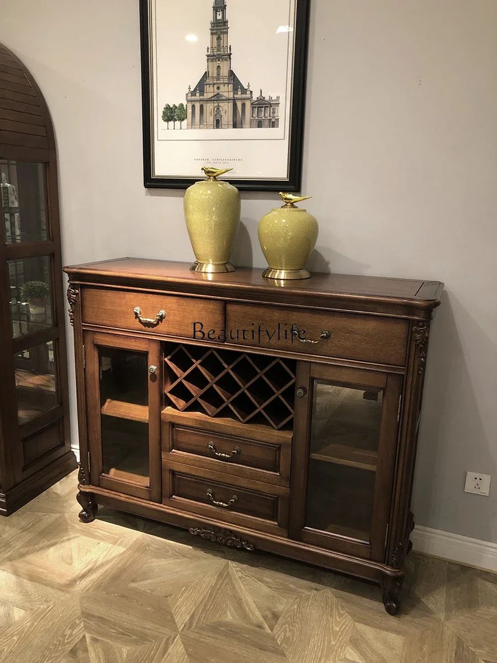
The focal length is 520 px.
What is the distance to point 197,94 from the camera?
2090mm

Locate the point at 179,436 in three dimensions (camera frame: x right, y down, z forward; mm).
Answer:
(-262, 398, 1990)

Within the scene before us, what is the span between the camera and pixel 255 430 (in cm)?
185

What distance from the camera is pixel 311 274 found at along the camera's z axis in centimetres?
202

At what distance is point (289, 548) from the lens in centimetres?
188

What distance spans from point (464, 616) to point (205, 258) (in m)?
1.54

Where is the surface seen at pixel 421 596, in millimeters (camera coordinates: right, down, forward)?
(617, 946, 1869)

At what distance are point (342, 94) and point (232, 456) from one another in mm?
1377

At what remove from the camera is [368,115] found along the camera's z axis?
1889mm

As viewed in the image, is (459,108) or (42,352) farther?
(42,352)

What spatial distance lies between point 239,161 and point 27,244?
0.98 m

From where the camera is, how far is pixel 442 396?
1988 mm

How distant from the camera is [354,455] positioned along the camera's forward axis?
1.77 m

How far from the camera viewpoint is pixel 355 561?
70.6 inches

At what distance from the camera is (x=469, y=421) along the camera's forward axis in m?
1.97

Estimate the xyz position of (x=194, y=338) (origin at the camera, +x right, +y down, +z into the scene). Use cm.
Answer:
(-19, 2, 185)

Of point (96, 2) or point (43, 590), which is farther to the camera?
point (96, 2)

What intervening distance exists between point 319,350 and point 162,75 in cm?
131

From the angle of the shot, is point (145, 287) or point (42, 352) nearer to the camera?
point (145, 287)

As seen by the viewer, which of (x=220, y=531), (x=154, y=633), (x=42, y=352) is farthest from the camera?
(x=42, y=352)

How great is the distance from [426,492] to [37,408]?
69.1 inches

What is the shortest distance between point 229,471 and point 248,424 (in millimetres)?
198

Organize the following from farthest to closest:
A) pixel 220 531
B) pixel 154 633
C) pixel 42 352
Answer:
pixel 42 352, pixel 220 531, pixel 154 633
